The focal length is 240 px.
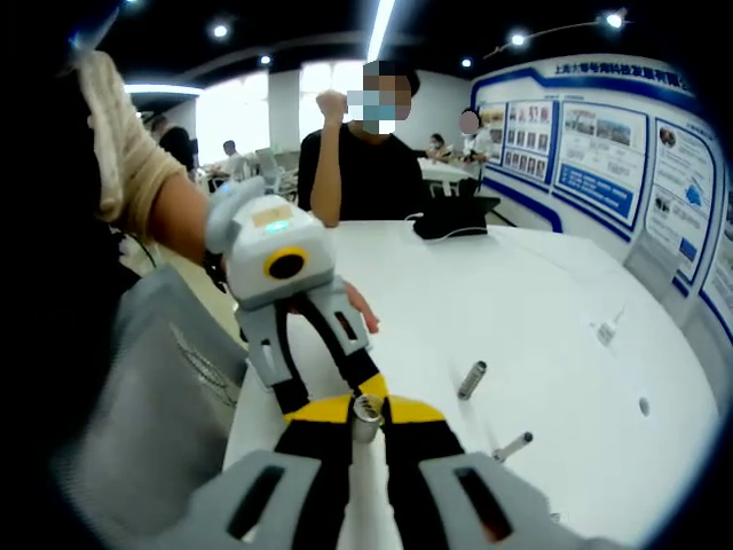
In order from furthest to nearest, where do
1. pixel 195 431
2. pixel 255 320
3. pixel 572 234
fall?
pixel 572 234, pixel 195 431, pixel 255 320

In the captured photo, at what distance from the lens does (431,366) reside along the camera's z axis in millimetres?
275

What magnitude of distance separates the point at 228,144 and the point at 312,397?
423.9 centimetres

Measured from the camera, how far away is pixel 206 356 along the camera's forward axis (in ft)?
0.763

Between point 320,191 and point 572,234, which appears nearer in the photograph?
point 320,191

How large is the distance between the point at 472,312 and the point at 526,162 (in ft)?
10.423

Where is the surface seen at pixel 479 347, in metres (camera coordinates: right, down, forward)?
(0.149, 0.088, 0.297)

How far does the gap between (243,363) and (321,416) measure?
0.244m

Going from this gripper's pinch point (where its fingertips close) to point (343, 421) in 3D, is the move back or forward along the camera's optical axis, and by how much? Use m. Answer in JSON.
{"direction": "back", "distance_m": 0.048}

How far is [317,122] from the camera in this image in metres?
3.664

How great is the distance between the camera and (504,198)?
3.034m

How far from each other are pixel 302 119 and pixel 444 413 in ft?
15.882

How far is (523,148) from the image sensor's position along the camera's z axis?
2.315 meters

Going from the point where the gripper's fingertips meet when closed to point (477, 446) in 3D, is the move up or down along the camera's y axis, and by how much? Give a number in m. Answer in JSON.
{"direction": "down", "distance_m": 0.102}

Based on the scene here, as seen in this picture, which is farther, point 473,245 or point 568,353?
point 473,245

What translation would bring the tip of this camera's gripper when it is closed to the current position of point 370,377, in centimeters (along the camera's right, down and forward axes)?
(-0.4, 1.1, 5.0)

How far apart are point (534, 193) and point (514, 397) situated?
3.092m

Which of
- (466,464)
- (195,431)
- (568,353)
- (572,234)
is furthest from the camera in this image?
(572,234)

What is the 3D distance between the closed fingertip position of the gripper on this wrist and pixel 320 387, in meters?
0.147

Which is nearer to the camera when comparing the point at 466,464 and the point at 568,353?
the point at 466,464

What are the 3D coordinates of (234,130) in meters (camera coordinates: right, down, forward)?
(-2.671, -3.019, 3.474)

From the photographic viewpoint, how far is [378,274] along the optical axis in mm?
447

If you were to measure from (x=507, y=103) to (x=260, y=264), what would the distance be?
4.005 metres

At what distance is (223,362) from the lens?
0.808 ft

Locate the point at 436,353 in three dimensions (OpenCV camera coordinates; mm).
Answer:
(86, 90, 292)

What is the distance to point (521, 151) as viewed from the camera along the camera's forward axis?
238.1cm

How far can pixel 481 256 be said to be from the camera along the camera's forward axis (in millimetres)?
520
